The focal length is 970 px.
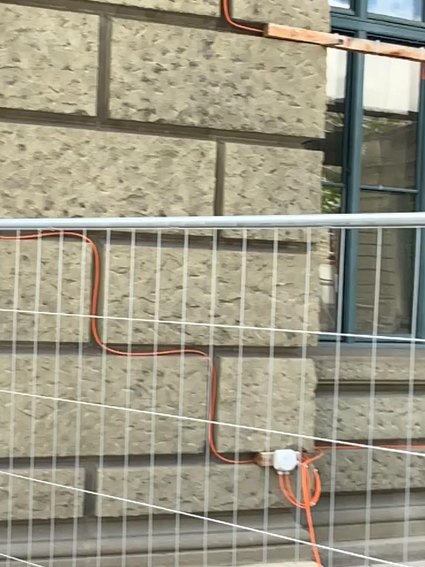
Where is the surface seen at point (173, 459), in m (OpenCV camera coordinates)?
(-0.18, 0.81, 4.44)

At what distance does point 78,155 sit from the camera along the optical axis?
430cm

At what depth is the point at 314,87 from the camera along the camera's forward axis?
4728 millimetres

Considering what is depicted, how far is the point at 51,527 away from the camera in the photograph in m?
4.25

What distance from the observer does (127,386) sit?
4360 millimetres

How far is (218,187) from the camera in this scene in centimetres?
453

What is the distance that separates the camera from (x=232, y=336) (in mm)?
4552

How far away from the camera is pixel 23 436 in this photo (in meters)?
4.19

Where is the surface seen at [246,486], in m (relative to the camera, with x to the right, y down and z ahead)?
(0.16, 0.97, 4.60)

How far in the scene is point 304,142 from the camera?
4.71 meters

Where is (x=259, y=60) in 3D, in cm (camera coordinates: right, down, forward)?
(22, -105, 461)

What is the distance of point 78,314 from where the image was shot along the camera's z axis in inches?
169
